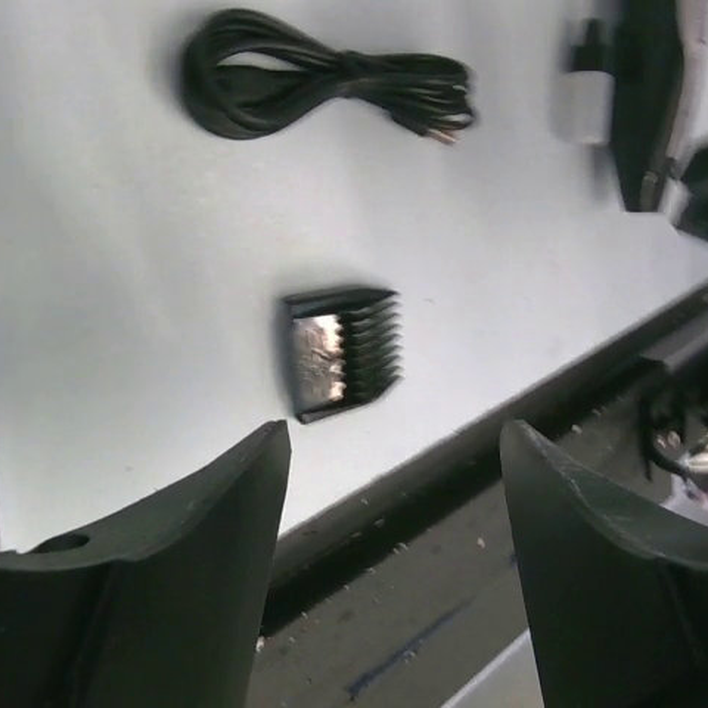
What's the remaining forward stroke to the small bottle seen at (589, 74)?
186 mm more.
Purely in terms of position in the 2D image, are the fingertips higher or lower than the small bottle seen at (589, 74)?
The fingertips are lower in the 2D image.
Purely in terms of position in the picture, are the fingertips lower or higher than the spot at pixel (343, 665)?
In the picture, the fingertips appear higher than the spot at pixel (343, 665).
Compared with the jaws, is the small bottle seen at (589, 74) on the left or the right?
Easy: right.
